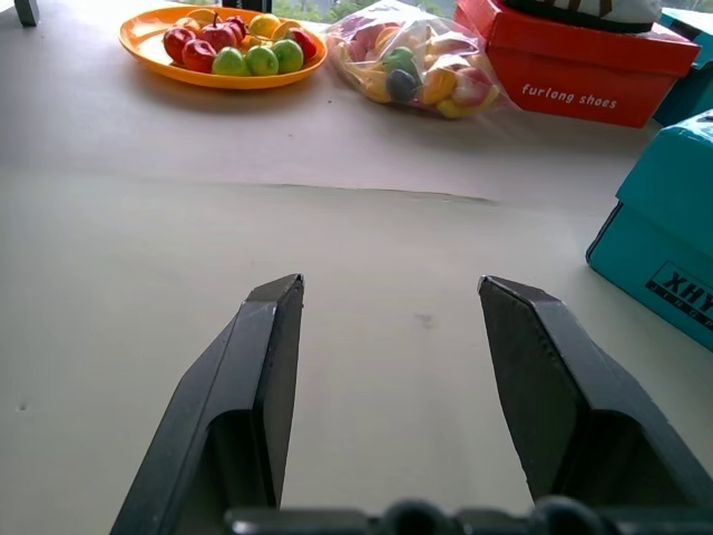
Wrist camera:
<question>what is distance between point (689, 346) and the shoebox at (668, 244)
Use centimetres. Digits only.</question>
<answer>5.5</answer>
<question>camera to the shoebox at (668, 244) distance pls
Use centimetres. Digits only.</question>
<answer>22.9</answer>
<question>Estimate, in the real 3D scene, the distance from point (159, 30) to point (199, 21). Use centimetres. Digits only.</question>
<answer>4.5</answer>
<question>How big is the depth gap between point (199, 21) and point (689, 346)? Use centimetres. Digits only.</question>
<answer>18.1</answer>
